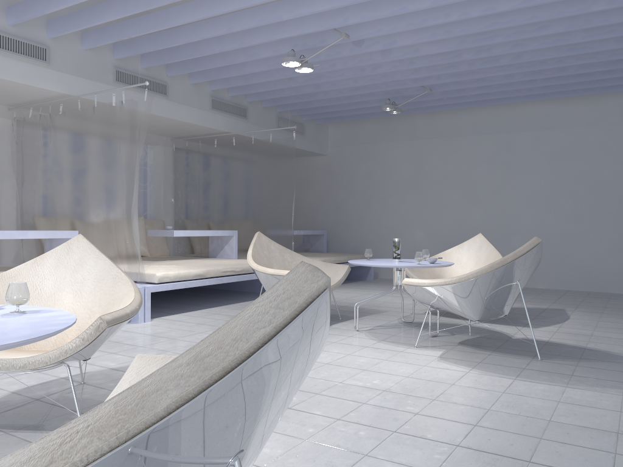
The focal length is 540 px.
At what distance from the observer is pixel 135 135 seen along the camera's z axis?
4538 mm

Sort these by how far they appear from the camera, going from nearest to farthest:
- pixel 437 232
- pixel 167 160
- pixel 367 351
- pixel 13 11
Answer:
pixel 367 351, pixel 13 11, pixel 167 160, pixel 437 232

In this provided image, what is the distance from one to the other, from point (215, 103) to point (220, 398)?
633 cm

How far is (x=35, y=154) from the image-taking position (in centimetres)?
528

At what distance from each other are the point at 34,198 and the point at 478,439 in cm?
480

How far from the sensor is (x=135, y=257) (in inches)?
179

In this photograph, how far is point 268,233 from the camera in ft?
21.5

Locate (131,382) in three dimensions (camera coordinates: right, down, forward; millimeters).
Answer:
(-446, 371, 1340)

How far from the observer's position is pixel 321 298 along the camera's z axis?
0.71 metres

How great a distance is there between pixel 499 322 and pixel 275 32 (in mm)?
3189

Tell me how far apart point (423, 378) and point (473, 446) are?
89 cm

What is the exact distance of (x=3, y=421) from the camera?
7.22 feet

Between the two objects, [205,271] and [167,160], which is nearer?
[205,271]

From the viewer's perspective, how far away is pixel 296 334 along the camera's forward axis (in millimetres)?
707

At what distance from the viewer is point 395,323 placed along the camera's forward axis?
451cm

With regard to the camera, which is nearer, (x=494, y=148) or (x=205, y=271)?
(x=205, y=271)

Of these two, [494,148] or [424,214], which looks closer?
[494,148]

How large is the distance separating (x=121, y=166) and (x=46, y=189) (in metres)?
1.07

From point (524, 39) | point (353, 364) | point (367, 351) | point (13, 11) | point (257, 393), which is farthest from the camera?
point (524, 39)

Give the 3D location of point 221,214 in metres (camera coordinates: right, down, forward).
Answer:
(-1.15, -0.24, 6.89)

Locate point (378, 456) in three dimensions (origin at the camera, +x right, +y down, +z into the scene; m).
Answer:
(0.23, 0.78, 1.90)

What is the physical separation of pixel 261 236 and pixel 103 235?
4.51 ft

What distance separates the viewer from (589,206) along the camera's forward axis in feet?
22.9
